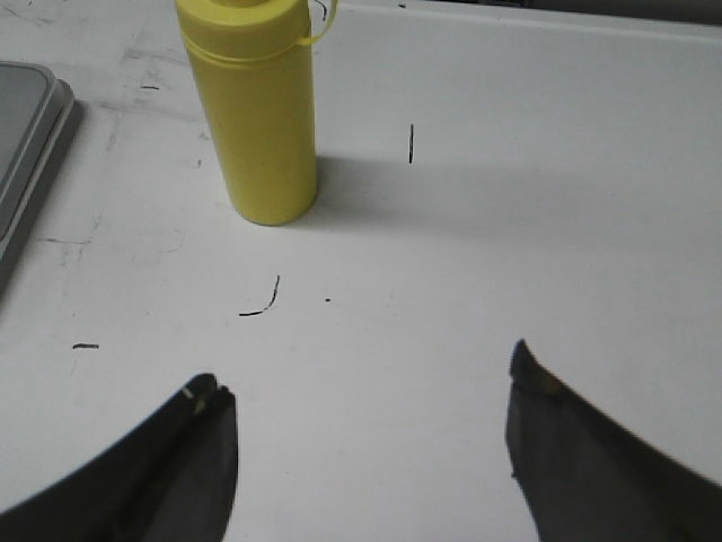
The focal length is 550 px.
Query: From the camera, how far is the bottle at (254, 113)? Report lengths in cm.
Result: Somewhere near 28.6 cm.
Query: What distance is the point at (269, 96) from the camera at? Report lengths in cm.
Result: About 27.8 cm.
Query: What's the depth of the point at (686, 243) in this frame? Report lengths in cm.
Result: It's about 38.9 cm away.
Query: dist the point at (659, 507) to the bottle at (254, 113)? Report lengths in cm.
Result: Straight line: 25.9 cm.
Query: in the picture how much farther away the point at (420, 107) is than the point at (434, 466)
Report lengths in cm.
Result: That's about 13.1 cm.
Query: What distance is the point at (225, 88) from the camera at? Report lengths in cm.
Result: Around 27.1 cm.
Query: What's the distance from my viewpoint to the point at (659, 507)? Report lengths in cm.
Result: 6.5 cm from the camera.
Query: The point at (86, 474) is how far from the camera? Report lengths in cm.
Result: Maybe 7.7 cm.
